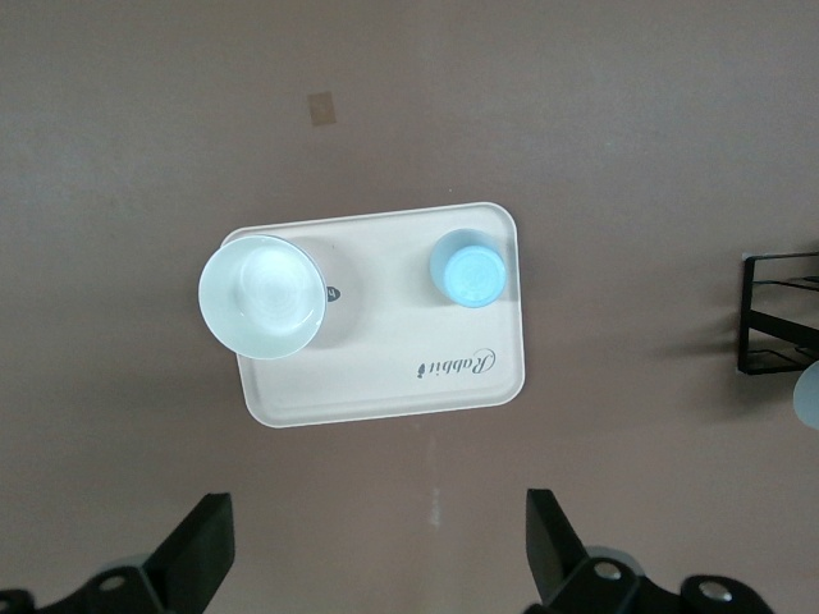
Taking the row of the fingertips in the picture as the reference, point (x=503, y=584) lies below it.
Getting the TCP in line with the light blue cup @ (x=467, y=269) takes 5.6 centimetres right and 7.6 centimetres up.
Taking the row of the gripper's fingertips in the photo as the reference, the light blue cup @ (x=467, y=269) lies above it.
